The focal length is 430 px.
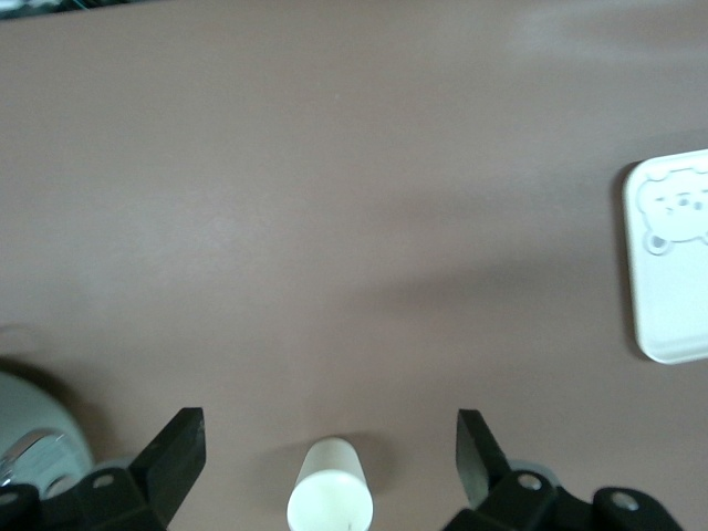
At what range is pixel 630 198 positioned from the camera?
0.450 m

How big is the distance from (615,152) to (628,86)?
6.8cm

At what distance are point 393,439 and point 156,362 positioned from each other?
266 millimetres

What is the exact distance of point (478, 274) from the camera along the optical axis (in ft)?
1.492

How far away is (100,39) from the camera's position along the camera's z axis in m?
0.413

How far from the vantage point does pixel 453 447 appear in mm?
473

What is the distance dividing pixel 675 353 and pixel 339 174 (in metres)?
0.417

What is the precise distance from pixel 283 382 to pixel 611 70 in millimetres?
473

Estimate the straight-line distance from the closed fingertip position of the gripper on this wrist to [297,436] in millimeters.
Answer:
327

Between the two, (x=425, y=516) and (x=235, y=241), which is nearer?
(x=235, y=241)

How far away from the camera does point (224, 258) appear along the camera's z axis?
440mm

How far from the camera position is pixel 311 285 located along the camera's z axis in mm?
448

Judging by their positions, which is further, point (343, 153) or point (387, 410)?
point (387, 410)

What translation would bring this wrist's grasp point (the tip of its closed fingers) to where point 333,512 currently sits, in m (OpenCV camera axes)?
(-0.012, 0.160, 0.226)

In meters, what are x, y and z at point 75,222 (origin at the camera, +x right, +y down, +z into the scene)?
(-0.284, -0.048, 0.429)

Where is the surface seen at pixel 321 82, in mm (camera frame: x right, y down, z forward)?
(-36, -188, 427)

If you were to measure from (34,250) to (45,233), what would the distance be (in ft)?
0.068

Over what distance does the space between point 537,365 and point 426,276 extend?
159mm

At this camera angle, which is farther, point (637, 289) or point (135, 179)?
point (637, 289)

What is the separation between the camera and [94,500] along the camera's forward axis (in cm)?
9.7

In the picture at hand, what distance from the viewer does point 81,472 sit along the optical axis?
400mm

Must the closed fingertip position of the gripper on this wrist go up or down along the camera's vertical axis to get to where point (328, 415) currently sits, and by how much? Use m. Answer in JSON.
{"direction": "down", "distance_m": 0.095}

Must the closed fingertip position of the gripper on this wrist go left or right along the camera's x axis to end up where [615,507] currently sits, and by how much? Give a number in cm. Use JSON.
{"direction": "right", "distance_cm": 6.7}

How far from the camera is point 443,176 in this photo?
442 mm

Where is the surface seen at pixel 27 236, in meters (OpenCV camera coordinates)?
(-0.333, -0.034, 0.428)
